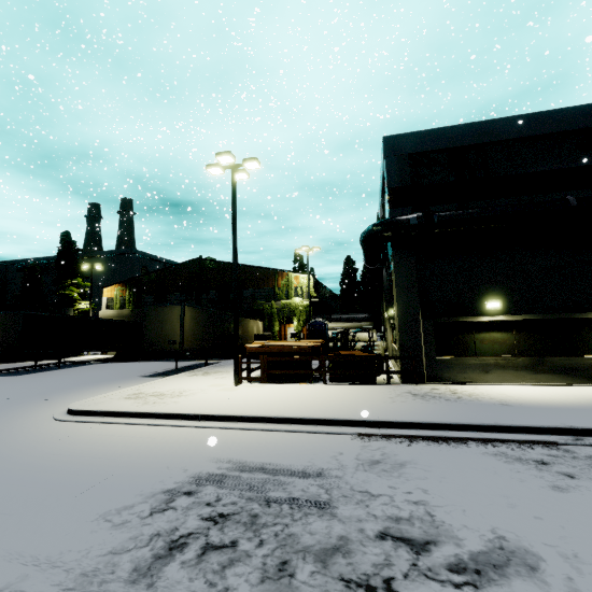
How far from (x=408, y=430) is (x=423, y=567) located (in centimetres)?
493

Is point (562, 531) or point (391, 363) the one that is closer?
point (562, 531)

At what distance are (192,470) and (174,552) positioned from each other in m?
2.51

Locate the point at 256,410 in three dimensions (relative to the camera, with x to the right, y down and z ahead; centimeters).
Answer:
(-119, 337, 1029)

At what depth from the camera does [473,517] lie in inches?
199

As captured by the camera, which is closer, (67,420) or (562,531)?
(562,531)

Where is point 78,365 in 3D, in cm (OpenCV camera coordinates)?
(-1785, 564, 2765)

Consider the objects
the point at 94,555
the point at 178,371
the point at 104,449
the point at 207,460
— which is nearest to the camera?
the point at 94,555

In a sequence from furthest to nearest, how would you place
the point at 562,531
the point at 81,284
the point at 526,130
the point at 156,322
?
1. the point at 81,284
2. the point at 156,322
3. the point at 526,130
4. the point at 562,531

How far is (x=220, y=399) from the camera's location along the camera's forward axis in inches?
469

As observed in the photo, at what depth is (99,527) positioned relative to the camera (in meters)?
4.88

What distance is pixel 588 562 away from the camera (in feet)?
13.6

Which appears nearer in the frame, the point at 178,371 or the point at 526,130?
the point at 526,130

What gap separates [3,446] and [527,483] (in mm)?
11354

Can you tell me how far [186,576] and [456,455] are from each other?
561 centimetres

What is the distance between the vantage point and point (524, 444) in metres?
7.91

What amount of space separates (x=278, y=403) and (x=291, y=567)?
718 centimetres

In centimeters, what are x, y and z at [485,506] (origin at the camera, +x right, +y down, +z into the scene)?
(278, 309, 534)

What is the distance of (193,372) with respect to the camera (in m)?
19.1

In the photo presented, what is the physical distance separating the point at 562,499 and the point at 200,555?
5310mm

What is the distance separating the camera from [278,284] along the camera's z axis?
34559mm

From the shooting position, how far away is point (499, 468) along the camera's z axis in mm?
6647

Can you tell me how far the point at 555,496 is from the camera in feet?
18.4
